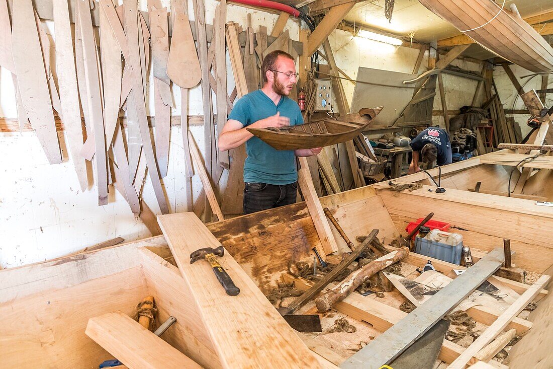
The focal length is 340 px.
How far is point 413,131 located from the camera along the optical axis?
19.3ft

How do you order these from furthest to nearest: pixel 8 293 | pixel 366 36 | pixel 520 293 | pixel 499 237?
pixel 366 36 > pixel 499 237 > pixel 520 293 > pixel 8 293

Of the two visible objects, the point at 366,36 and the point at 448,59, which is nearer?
the point at 366,36

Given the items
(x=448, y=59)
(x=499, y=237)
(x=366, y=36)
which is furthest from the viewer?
(x=448, y=59)

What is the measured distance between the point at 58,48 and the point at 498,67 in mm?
9299

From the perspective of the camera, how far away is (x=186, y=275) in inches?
44.1

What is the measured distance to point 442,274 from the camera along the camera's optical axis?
1.80 metres

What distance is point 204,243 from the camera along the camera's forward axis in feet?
4.53

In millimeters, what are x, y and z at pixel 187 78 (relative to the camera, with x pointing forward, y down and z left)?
(2953, -920, 778)

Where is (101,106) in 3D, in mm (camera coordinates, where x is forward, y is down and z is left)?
(2533, -583, 1310)

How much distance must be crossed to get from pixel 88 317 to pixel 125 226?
163 cm

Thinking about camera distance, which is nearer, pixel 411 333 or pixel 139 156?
pixel 411 333

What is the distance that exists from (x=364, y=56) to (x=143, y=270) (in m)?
4.70

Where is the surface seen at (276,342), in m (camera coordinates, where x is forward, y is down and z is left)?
(0.81, 0.37, 0.00)

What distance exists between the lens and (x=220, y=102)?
10.4 ft

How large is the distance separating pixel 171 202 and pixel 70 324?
1833 mm

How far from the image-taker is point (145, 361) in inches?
41.2

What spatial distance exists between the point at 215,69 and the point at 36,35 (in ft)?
4.41

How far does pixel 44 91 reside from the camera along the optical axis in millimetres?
2299

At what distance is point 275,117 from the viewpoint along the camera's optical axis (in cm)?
186

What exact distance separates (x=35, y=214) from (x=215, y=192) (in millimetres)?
1432

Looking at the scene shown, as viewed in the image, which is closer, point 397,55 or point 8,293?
point 8,293

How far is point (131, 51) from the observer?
263 cm
